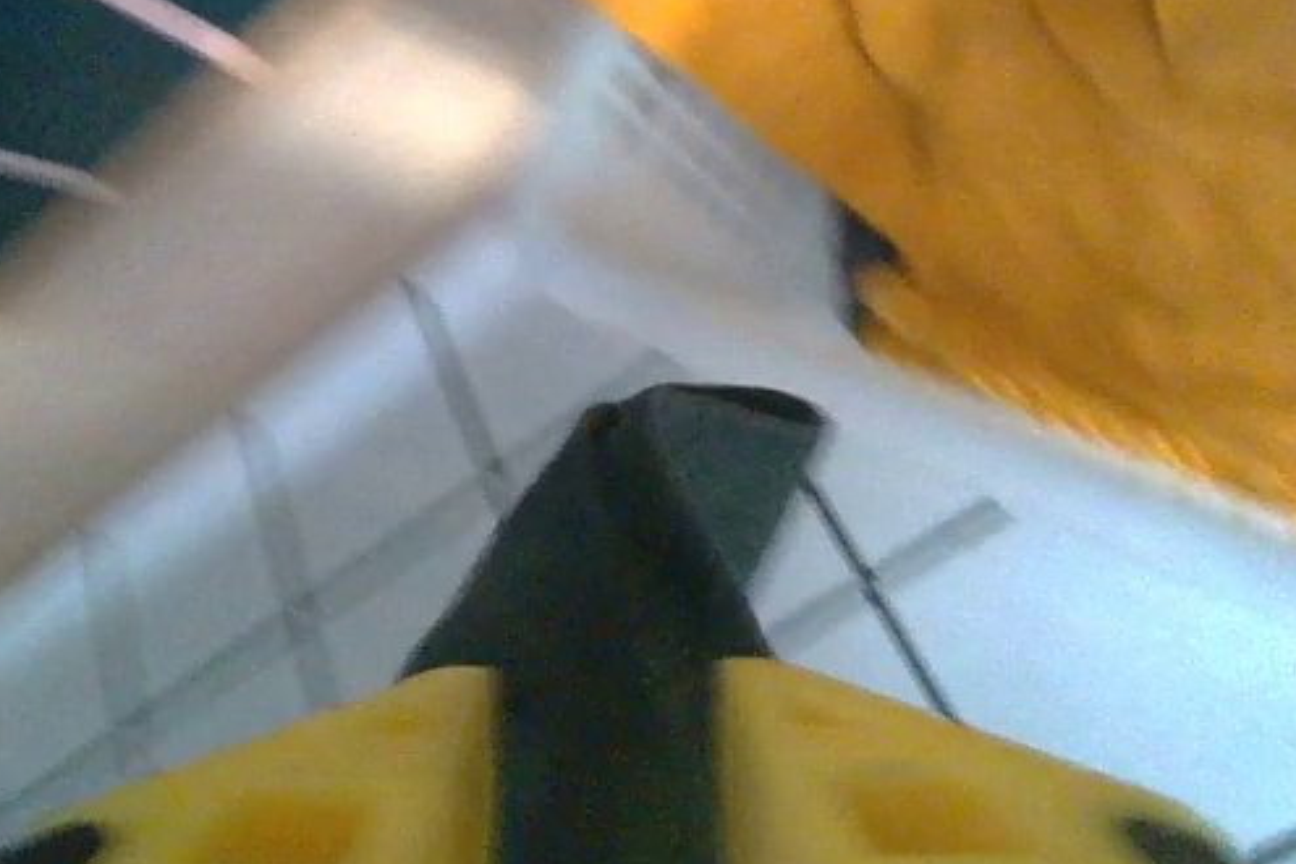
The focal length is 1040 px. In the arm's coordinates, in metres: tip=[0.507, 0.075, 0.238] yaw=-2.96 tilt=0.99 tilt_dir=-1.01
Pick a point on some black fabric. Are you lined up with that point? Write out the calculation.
Black fabric: pixel (606, 606)
Where the gripper would land if lowered vertically: (608, 717)
Error right in the image ≈ -0.002 m
Error up in the image ≈ 0.011 m
Image right, in the arm's axes = (cos(yaw), sin(yaw)) = (cos(-2.96), sin(-2.96)) = (-0.984, -0.181)
Image up, in the arm's axes = (-sin(yaw), cos(yaw)) = (0.181, -0.984)
Move = error right · image right + error up · image up = -0.002 · (-0.984, -0.181) + 0.011 · (0.181, -0.984) = (0.004, -0.010) m
Target = tip + move = (0.507, 0.075) + (0.004, -0.010) = (0.511, 0.065) m
Distance to move = √(0.004² + (-0.010)²) = 0.011 m
Lined up (within 0.02 m)? 0.011 < 0.02, so yes
